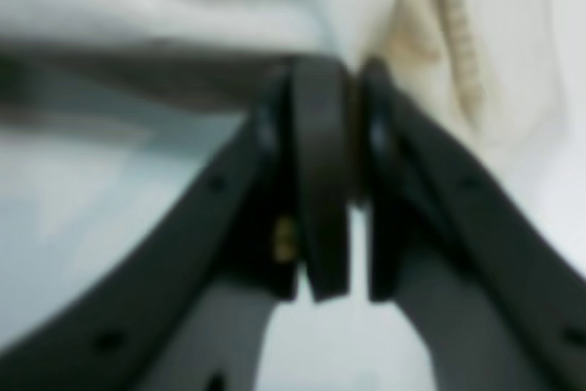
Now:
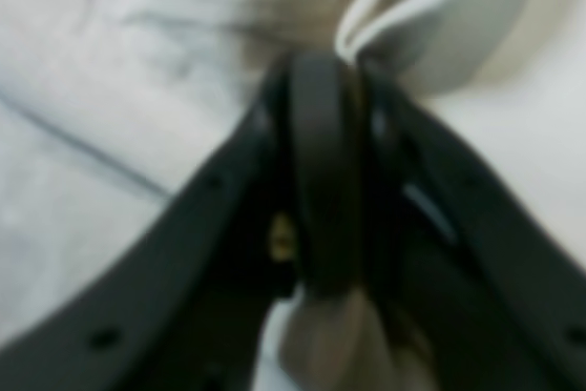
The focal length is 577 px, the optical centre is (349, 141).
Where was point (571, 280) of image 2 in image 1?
on the gripper
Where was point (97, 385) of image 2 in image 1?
on the gripper
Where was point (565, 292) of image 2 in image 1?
on the gripper
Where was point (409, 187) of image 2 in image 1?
on the gripper
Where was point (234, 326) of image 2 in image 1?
on the gripper
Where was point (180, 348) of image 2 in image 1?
on the gripper
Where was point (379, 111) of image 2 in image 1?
on the gripper
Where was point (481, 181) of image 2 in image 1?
on the gripper
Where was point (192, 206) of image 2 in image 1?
on the gripper
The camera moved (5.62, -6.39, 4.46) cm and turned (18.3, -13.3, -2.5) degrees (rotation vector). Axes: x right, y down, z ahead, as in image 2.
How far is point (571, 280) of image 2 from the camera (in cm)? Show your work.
In image 1: it moves with the camera, so can't triangulate
Estimated depth ~ 6.7 cm
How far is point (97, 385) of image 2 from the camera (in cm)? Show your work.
In image 1: it moves with the camera, so can't triangulate
Estimated depth ~ 5.2 cm
